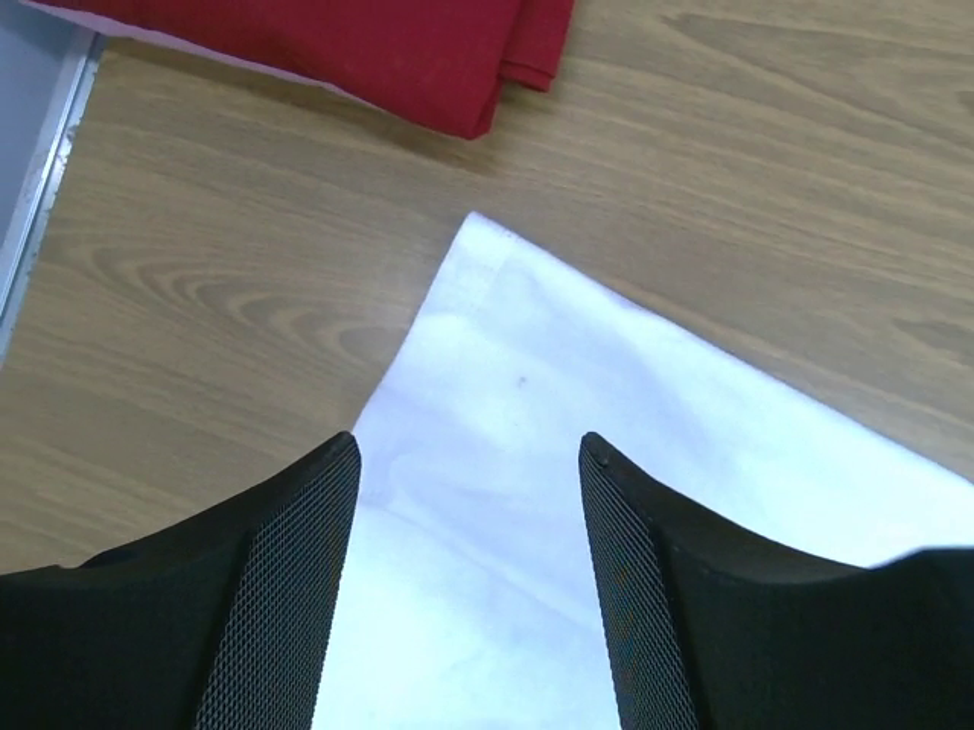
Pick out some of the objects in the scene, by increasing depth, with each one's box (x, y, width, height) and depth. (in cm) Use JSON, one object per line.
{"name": "red folded cloth", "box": [30, 0, 544, 138], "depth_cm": 20.0}
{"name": "white cloth", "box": [315, 214, 659, 516], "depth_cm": 25.0}

